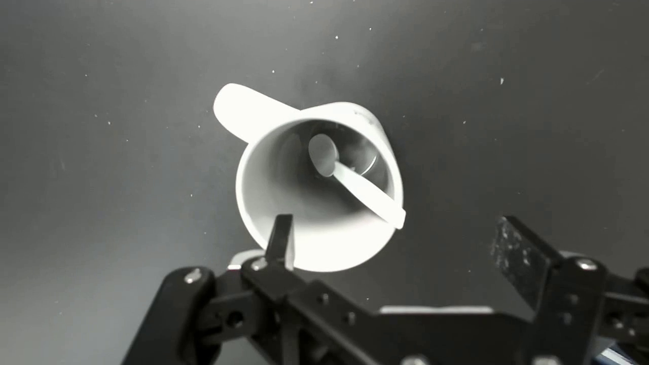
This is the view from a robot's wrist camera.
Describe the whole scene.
A white cup with a light-coloured spoon inside it is seen from above on a dark surface. The black fingers of a gripper reach in from the bottom of the photo. Small pale specks are scattered over the surface.

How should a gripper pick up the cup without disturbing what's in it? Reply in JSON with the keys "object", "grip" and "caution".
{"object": "cup", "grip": "hold it gently by the outer sides and keep it upright", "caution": "avoid tipping it or knocking the spoon inside"}

Compute the norm of the vector from the surface at (137, 77) to the surface at (528, 141). In inches, please.
~12.7 inches

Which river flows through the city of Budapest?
The Danube flows through Budapest.

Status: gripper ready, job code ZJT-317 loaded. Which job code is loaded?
ZJT-317

how far away is the surface at (571, 327) from the white spoon at (362, 191)
In inches, please.
~5.3 inches

Ranking the surface at (571, 327) and the surface at (137, 77) by distance from the camera, which comes out farther?
the surface at (137, 77)

Depth to the white spoon at (362, 191), please. In inches, please.
~8.3 inches

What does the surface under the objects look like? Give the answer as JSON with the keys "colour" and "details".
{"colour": "dark grey", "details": "mostly plain, with small pale specks scattered on it"}

